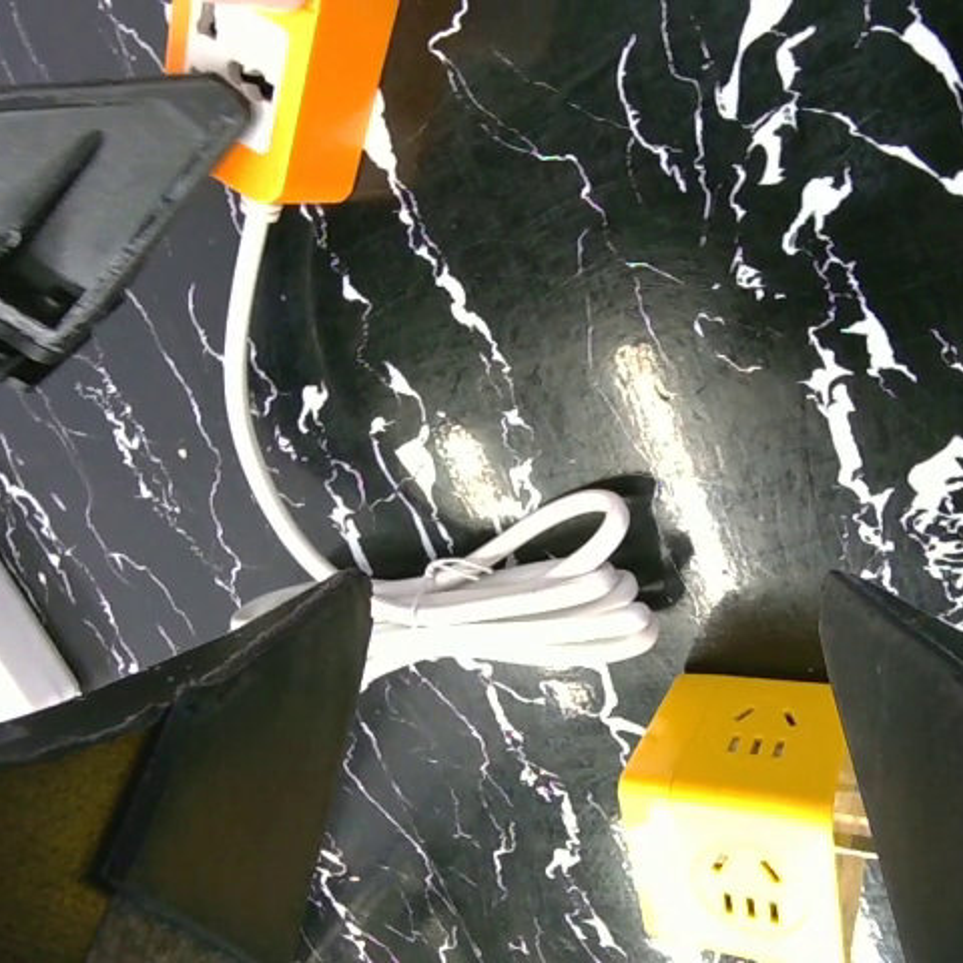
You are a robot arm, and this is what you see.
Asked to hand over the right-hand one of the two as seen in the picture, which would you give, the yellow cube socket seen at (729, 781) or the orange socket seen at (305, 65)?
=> the yellow cube socket
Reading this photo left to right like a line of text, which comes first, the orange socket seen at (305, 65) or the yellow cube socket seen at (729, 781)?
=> the orange socket
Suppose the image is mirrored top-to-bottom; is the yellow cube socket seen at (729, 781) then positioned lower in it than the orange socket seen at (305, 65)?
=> no
